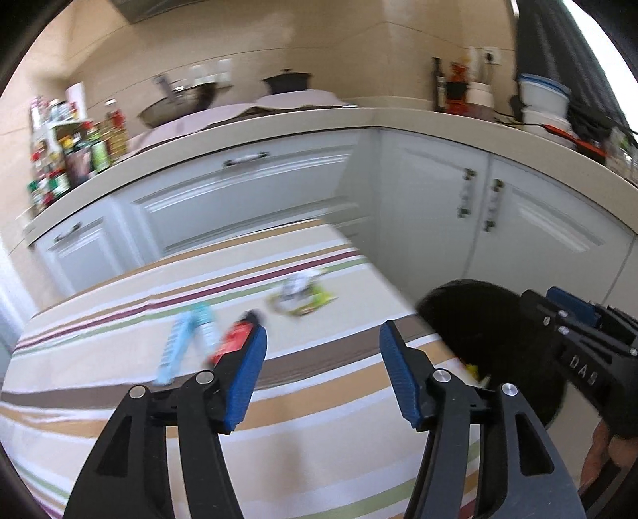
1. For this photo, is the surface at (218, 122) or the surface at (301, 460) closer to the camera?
The surface at (301, 460).
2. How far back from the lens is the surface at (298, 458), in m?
About 0.130 metres.
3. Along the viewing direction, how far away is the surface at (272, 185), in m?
About 0.651 metres.
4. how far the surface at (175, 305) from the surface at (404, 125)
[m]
About 0.653 metres.
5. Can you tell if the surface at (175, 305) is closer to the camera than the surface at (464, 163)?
Yes.
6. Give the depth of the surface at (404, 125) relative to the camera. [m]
About 0.548 metres.
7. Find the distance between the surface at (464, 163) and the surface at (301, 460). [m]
About 0.585 metres.
